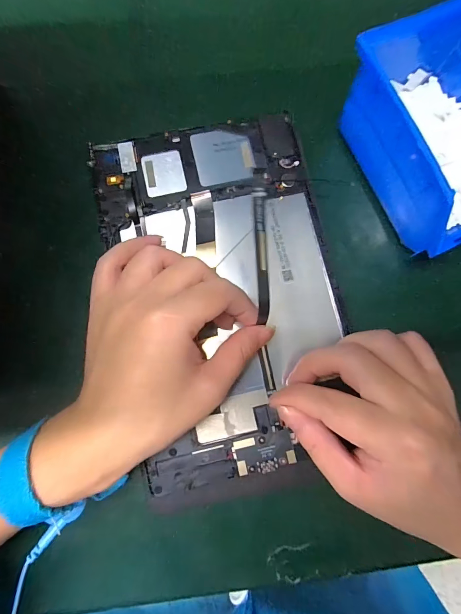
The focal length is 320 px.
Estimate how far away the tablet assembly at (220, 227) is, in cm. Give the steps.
Edges: (191, 128), (258, 487)
Actual size ~ 25.2 cm
Apparent size = sqrt((258 - 191)**2 + (487 - 128)**2) = 365 px
Depth = focal length * actual size / apparent size = 320 * 25.2 / 365 = 22.1 cm
